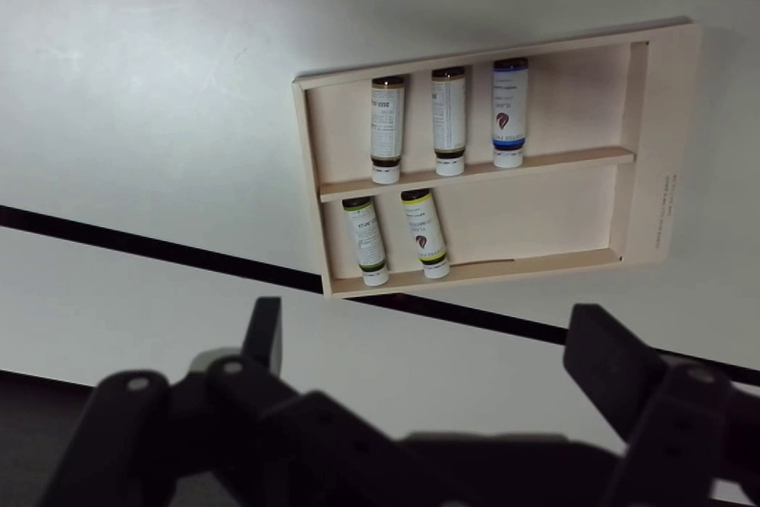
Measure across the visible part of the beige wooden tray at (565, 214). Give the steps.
True span ≈ 18.5 cm
Opposite edges: (495, 50), (526, 275)
Span in the image = √((526 − 495)² + (275 − 50)²) = 227 px
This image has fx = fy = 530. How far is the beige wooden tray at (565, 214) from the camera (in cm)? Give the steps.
Depth = focal length × true span / span in the image = 530 × 18.5 / 227 = 43.2 cm
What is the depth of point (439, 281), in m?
0.453
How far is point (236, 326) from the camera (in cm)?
49.4
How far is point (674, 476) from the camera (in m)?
0.078
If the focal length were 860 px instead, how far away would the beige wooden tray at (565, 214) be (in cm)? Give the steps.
Depth = focal length × true span / span in the image = 860 × 18.5 / 227 = 70.1 cm
